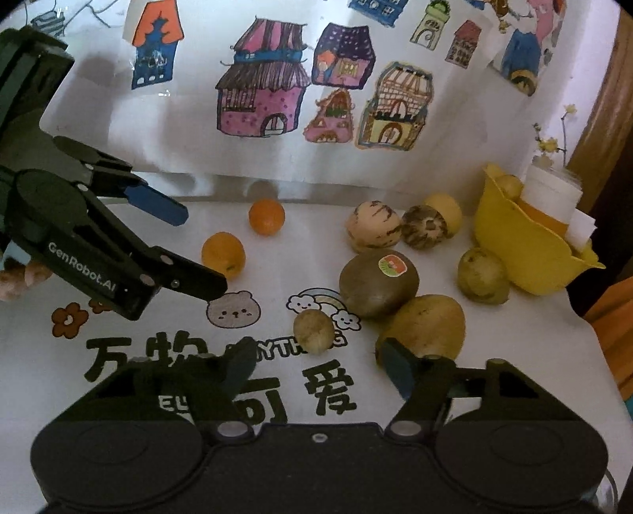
1. Which sits closer to the camera, pixel (167, 212) or pixel (450, 352), in this frame? Use a full sentence.
Of the two, pixel (167, 212) and pixel (450, 352), the one nearest the camera is pixel (450, 352).
2. Depth of pixel (266, 252) from the viewer? Use centimetres. Use a full sentence.
The range from the camera to pixel (266, 252) is 25.1 cm.
3. From where this photo was taken, how far away is pixel (265, 21)? Use centimetres. Use a full sentence.
The depth of pixel (265, 21) is 17.0 cm.
4. Which one is more distant from the lens: pixel (69, 310) or pixel (143, 395)? Use a full sentence.
In this photo, of pixel (69, 310) and pixel (143, 395), the more distant one is pixel (69, 310).
